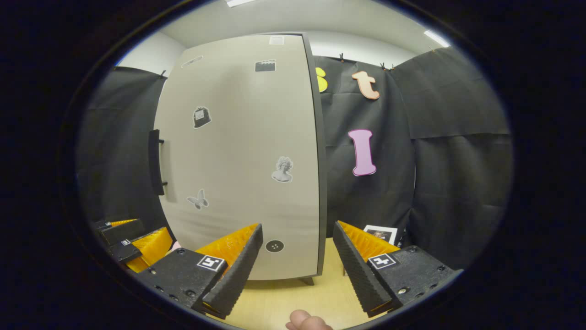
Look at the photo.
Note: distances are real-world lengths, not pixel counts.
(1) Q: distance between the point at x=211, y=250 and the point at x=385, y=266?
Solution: About 4.7 inches
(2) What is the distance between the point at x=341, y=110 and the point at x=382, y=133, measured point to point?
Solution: About 11.8 inches
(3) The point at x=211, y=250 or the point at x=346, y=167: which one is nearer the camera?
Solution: The point at x=211, y=250
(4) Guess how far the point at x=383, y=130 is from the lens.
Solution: About 29.8 inches
